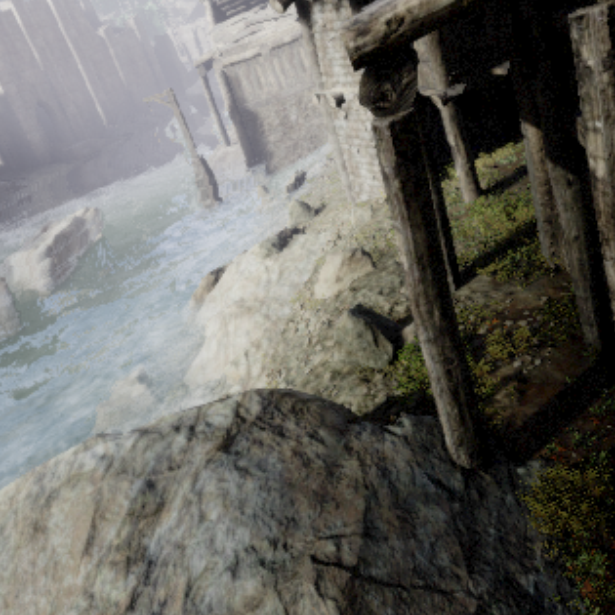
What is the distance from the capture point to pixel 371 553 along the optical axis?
19.6 ft

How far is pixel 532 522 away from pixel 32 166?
174ft

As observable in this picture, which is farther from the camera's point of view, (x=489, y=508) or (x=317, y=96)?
(x=317, y=96)

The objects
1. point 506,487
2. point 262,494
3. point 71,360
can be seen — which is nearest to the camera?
point 262,494

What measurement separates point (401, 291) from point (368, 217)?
4769mm

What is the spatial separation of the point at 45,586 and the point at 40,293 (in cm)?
2391

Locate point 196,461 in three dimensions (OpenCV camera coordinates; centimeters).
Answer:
(-105, 144, 684)

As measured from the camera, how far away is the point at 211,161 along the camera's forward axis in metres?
35.7

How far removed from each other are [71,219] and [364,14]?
29398 mm

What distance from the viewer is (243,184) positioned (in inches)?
1212

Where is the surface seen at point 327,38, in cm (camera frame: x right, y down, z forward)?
(49, -709, 1546)

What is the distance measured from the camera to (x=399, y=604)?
5.57 m

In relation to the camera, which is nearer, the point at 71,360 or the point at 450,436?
the point at 450,436

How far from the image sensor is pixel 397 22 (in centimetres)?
489

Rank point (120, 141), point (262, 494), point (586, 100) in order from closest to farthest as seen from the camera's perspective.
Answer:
point (586, 100) → point (262, 494) → point (120, 141)

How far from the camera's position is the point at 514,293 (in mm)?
10358

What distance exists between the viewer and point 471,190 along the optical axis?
14070 millimetres

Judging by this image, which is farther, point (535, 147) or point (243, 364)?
point (243, 364)

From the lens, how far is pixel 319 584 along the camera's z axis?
5.66 m

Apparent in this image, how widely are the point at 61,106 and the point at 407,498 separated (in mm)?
55257

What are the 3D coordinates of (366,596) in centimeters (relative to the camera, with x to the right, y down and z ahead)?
(52, 225, 559)

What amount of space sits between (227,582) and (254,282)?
11.0 meters

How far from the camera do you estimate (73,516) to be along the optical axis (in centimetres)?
666
